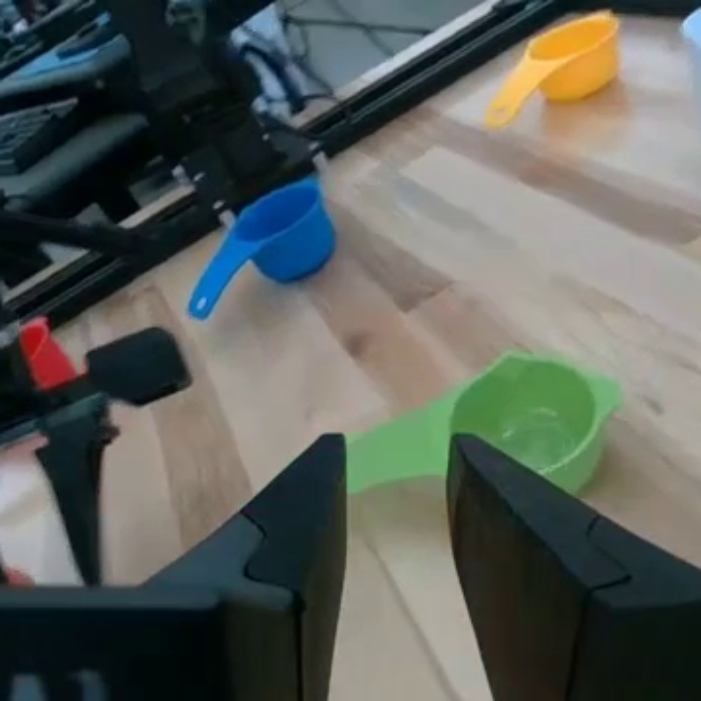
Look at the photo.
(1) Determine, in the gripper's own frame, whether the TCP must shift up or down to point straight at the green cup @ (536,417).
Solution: down
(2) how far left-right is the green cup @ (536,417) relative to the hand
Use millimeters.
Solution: right: 78 mm
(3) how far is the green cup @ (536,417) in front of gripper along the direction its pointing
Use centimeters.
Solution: about 16.6 cm
